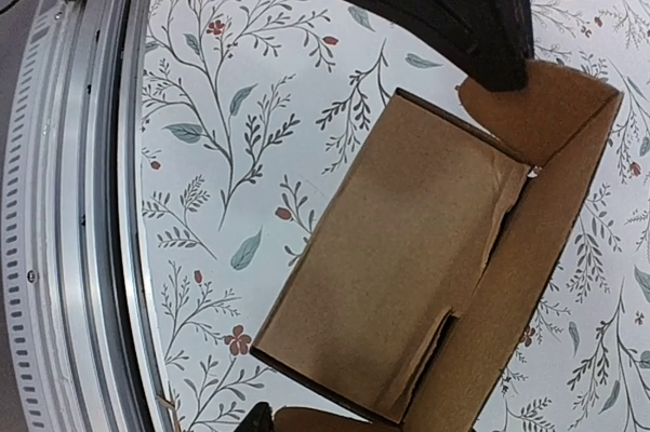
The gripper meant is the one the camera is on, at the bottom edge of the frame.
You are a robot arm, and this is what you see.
Q1. What's the camera's distance to the plain brown cardboard paper box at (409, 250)?
A1. 12.1 cm

Q2. State whether the plain brown cardboard paper box appears left or right of the gripper.
A2. right

